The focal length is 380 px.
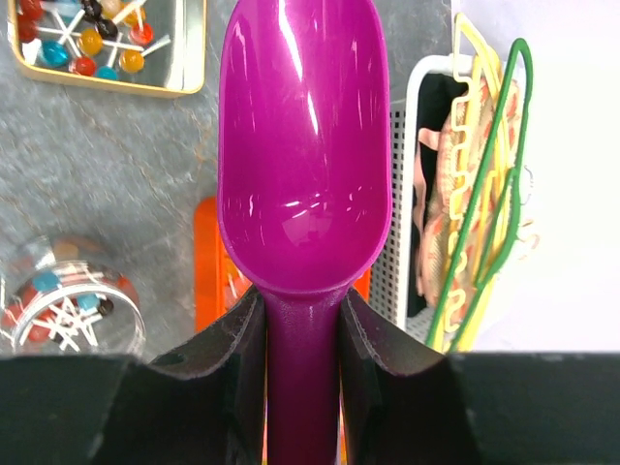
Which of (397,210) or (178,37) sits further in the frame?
(397,210)

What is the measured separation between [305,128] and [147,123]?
23.7 cm

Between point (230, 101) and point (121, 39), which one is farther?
point (121, 39)

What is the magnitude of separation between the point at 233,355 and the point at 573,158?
0.556 m

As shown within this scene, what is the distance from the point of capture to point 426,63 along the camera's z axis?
355mm

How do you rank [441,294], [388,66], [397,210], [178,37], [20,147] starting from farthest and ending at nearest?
[388,66] → [441,294] → [397,210] → [178,37] → [20,147]

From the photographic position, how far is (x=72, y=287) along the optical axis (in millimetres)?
235

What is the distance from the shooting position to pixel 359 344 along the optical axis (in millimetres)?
84

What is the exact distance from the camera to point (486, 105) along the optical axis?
1.388 feet

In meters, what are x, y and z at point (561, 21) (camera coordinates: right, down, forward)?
(0.300, -0.251, 0.444)

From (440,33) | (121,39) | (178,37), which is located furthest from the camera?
(440,33)

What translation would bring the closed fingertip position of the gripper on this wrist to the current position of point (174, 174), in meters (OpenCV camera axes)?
(-0.117, -0.073, 0.189)

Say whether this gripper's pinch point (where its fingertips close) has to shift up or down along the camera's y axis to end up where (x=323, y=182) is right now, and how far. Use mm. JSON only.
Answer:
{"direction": "up", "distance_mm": 38}

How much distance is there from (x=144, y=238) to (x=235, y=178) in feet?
0.780

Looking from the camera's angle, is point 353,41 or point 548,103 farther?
point 548,103

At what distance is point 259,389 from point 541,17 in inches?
21.93

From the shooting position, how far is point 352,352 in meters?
0.084

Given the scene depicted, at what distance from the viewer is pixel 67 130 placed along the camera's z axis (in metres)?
0.283

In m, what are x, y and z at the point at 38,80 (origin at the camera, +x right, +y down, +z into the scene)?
(-0.192, -0.108, 0.266)

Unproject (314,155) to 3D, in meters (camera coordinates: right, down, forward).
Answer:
(0.002, -0.027, 0.129)

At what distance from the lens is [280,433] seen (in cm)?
11.4

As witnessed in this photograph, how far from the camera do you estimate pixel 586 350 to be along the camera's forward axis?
21.85 inches

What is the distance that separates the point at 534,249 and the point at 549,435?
0.621 metres

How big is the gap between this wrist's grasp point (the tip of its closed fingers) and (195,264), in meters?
0.241

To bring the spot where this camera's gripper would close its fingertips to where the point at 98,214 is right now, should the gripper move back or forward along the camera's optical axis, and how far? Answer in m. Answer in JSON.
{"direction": "forward", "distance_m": 0.158}

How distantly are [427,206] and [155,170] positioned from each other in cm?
30.0

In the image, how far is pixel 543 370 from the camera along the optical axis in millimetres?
34
